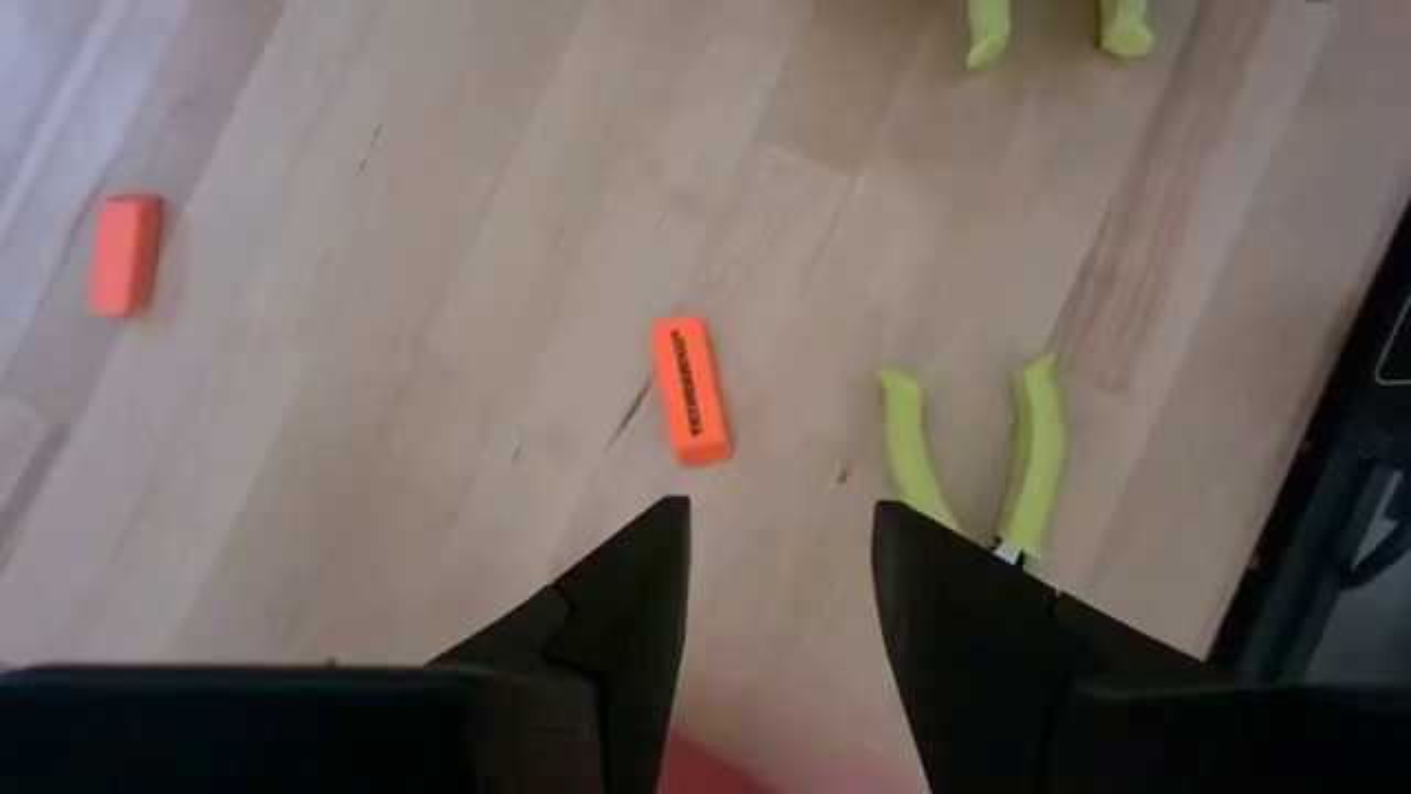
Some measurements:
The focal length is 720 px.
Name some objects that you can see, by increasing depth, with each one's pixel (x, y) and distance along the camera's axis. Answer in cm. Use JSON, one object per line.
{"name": "black plastic object", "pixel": [1356, 435], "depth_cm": 25.2}
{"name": "pliers with green handles", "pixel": [1037, 473], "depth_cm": 25.3}
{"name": "orange eraser", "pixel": [684, 367], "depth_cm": 28.3}
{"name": "orange eraser", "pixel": [126, 245], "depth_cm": 32.2}

